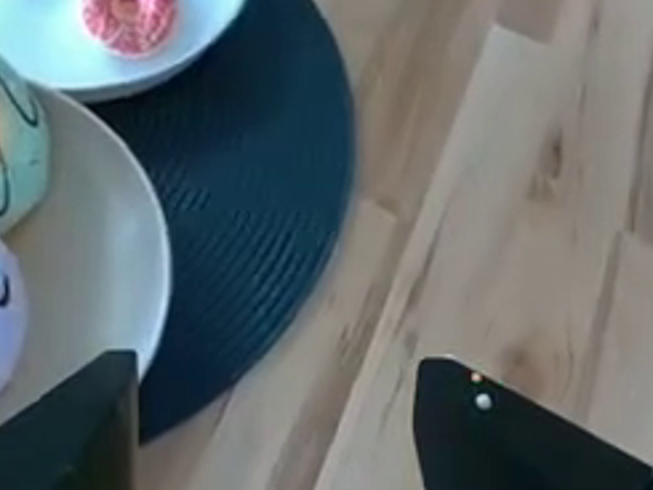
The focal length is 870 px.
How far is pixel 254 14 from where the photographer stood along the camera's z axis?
0.46 metres

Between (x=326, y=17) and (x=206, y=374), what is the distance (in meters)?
0.22

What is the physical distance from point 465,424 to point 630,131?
1.355ft

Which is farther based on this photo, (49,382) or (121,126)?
(121,126)

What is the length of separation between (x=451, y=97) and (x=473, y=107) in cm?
1.2

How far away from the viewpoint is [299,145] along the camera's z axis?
419mm

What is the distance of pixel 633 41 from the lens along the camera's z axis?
0.51 metres

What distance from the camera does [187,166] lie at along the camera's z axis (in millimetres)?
399

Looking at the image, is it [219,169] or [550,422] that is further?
[219,169]

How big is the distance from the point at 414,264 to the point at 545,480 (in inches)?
12.77

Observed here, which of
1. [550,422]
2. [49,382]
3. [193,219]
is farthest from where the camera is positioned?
[193,219]

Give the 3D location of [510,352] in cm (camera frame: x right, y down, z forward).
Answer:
(7.8, 4.7, 38.9)

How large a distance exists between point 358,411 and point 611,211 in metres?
0.17

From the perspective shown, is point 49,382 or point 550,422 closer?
point 550,422

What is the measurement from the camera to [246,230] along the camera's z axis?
38.8 cm

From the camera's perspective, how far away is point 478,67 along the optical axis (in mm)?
474

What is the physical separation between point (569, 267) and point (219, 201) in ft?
0.54

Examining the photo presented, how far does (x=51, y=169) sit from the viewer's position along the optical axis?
36.6 cm

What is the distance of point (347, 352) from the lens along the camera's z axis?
372mm

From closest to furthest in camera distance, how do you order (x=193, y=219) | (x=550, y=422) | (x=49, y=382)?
(x=550, y=422), (x=49, y=382), (x=193, y=219)

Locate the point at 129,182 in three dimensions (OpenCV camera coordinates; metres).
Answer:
(-0.083, -0.026, 0.355)

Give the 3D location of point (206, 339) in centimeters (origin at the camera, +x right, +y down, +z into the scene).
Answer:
(-5.1, 4.0, 35.8)

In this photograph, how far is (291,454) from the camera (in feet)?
1.13
